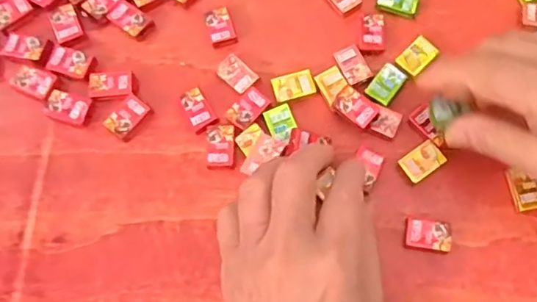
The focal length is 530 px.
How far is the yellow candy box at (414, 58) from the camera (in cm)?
33.8
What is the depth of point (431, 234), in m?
0.30
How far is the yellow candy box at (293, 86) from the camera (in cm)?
32.9
